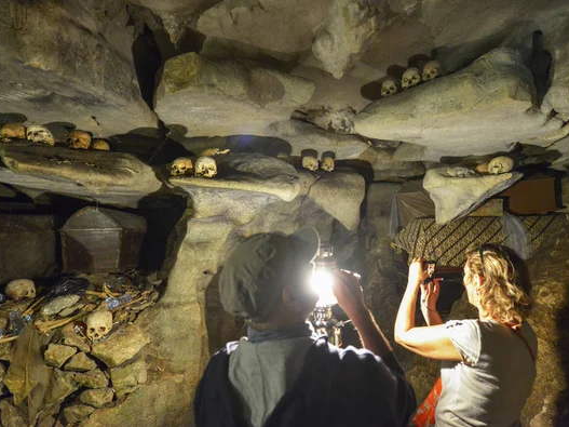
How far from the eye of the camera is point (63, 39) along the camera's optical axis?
2.87 metres

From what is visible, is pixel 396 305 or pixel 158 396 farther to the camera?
pixel 396 305

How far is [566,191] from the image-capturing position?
4.91 metres

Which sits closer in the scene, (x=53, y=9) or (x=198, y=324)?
(x=53, y=9)

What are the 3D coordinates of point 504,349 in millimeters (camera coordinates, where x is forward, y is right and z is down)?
(1946, 1399, 865)

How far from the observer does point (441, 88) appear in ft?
10.6

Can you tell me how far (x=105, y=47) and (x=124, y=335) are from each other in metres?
3.98

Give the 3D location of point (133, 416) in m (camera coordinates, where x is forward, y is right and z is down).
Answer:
(4.70, -2.35, 3.16)

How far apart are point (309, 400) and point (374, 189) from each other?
5675 mm

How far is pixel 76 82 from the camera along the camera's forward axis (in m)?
3.08

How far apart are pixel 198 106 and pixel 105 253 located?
9.58ft

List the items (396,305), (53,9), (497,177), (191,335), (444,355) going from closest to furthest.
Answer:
(444,355)
(53,9)
(497,177)
(191,335)
(396,305)

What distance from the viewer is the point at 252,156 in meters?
4.54

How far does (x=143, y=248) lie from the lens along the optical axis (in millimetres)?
6694

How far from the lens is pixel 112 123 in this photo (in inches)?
168

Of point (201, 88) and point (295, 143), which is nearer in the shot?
point (201, 88)

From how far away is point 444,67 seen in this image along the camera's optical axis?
380cm

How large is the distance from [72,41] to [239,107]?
1768 millimetres

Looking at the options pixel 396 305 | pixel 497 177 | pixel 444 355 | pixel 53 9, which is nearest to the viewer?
pixel 444 355

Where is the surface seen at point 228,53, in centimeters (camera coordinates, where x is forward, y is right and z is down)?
(363, -67, -191)

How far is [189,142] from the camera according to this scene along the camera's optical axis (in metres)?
4.93

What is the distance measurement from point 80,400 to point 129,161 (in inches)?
144

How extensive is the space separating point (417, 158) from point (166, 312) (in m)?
4.89
